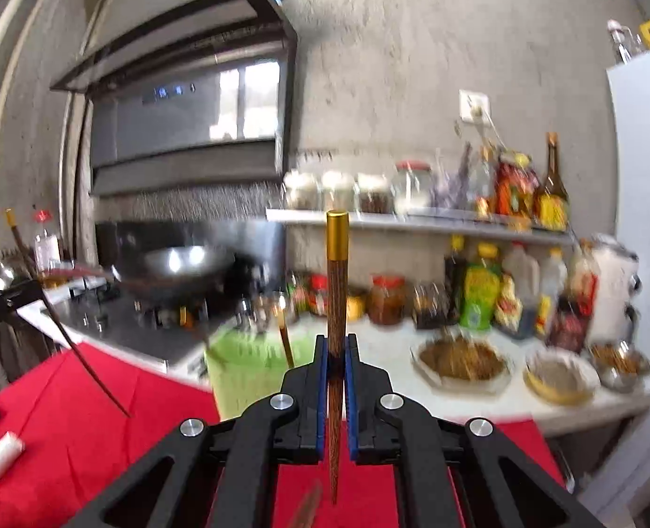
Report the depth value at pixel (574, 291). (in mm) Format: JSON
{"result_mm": 508}
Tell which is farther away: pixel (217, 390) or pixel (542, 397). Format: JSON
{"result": "pixel (542, 397)"}
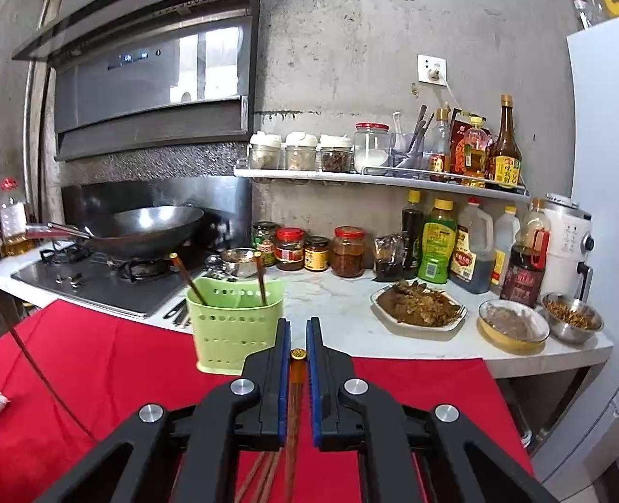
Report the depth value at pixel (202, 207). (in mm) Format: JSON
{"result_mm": 916}
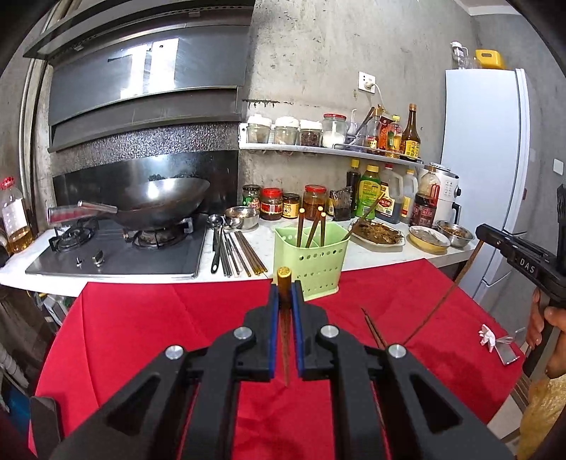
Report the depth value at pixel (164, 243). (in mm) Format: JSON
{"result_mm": 589}
